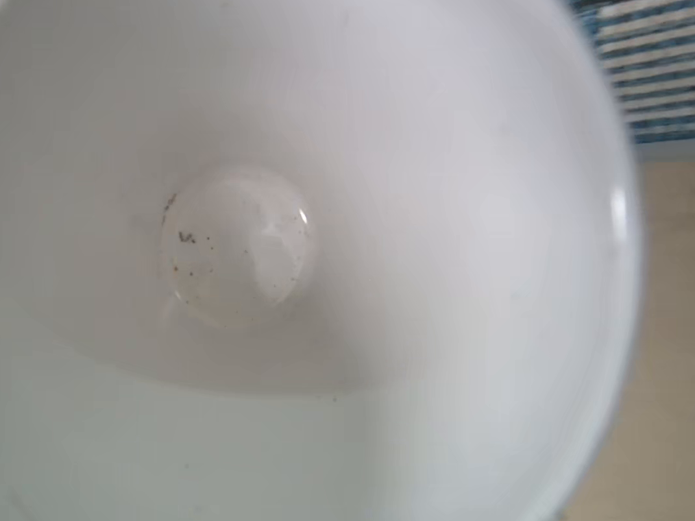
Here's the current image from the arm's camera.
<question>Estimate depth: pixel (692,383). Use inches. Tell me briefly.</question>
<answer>12.9 inches or so.</answer>
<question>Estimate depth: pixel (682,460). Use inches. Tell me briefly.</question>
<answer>12.1 inches or so.</answer>
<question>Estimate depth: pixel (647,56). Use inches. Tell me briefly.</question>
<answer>15.6 inches or so.</answer>
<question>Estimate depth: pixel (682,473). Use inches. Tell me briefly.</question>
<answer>12.0 inches or so.</answer>
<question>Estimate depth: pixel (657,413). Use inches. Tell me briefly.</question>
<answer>12.7 inches or so.</answer>
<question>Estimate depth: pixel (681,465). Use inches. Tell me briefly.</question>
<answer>12.1 inches or so.</answer>
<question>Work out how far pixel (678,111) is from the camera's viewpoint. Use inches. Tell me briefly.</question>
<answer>Close to 16.7 inches.</answer>
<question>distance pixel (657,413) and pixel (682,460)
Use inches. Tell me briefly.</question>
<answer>That's roughly 1.0 inches.</answer>
